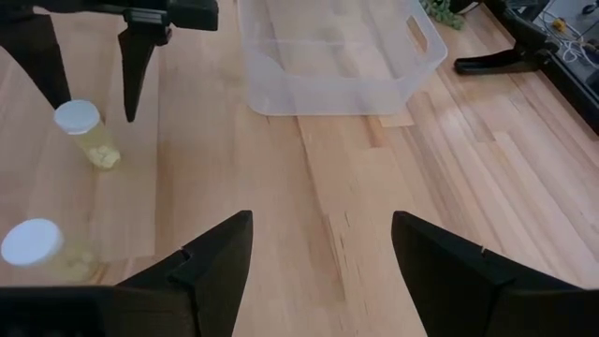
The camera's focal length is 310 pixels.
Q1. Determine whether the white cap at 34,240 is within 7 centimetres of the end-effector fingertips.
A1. No.

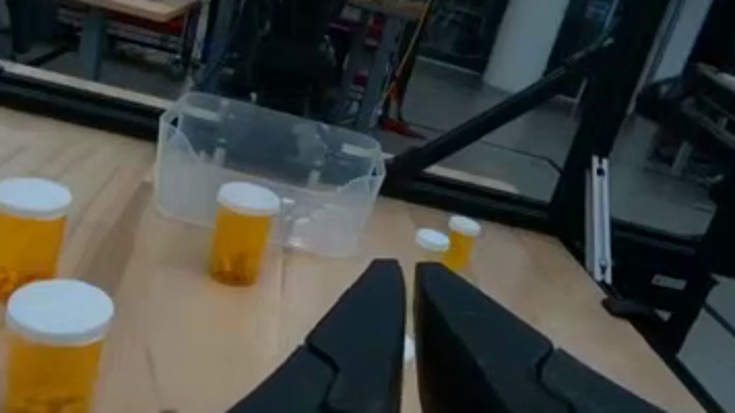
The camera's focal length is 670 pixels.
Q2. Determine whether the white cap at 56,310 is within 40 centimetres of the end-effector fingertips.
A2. Yes.

